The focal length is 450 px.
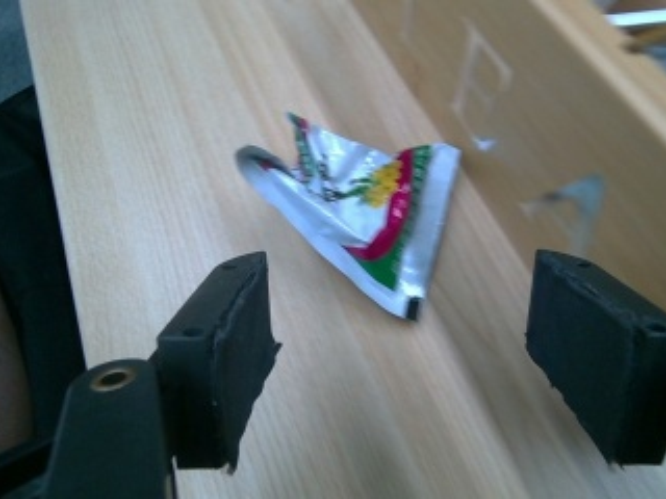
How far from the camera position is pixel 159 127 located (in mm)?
194

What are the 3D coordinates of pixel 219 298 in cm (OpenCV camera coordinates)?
(-2.0, 0.8, 8.0)

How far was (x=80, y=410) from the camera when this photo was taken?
0.060 metres

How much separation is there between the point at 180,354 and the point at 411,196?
0.352 ft

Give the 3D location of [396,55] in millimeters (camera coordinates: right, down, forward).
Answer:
(28, -85, 195)

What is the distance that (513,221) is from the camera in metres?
0.152

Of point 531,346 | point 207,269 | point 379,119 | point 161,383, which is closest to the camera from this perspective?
point 161,383

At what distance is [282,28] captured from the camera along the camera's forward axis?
219mm

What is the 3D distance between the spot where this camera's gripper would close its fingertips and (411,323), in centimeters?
4.1

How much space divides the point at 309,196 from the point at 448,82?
0.070 meters

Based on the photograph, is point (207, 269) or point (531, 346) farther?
point (207, 269)

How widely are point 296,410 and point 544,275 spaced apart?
3.31 inches

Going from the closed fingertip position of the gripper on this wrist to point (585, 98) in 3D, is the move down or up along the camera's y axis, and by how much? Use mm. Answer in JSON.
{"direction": "up", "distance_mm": 42}

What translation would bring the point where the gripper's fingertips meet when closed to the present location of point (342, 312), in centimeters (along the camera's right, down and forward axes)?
(-1.3, 1.5, 3.9)

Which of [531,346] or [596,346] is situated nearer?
[596,346]

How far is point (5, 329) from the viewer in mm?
191

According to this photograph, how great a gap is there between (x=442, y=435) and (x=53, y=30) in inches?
9.95

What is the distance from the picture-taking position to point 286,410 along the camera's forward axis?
0.138 meters

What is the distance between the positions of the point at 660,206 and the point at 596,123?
24mm

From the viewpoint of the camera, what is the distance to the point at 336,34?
21.4cm

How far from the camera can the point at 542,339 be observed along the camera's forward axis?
9.2cm

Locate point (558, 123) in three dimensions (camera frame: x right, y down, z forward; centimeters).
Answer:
(5.9, -3.3, 11.3)

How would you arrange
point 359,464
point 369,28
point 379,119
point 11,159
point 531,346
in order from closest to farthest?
point 531,346, point 359,464, point 379,119, point 369,28, point 11,159

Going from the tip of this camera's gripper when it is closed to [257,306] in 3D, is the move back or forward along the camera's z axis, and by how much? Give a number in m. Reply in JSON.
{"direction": "back", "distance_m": 0.023}

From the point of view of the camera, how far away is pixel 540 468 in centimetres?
12.5

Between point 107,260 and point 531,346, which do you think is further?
point 107,260

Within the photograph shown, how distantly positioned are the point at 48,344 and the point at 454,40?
19.4 centimetres
